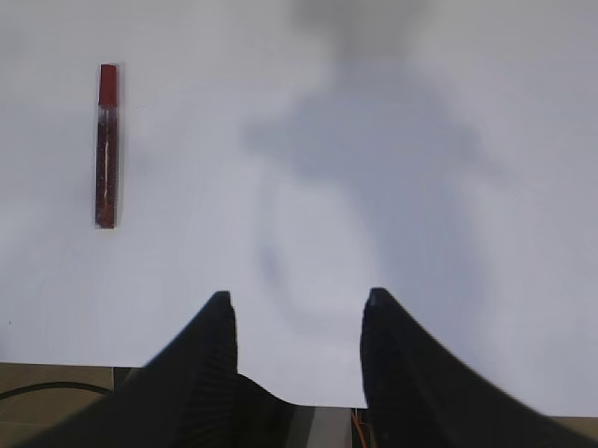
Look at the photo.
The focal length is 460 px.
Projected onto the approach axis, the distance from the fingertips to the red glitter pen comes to 25 cm.
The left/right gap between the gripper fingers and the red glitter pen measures 14 cm to the left.
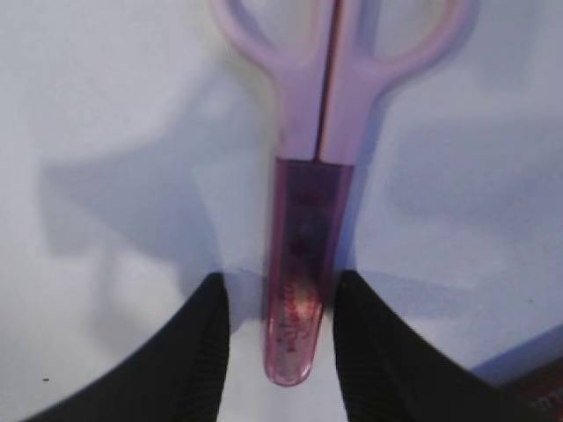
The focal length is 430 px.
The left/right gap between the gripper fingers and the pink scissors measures 1 cm to the right.
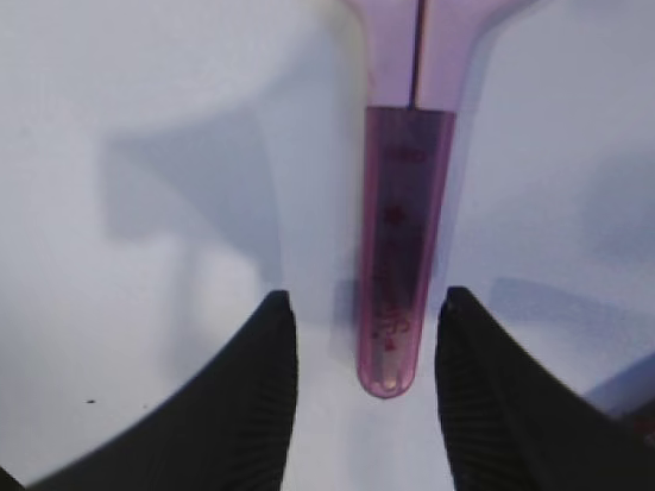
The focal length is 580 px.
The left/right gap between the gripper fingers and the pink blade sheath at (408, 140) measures 1 cm to the right.
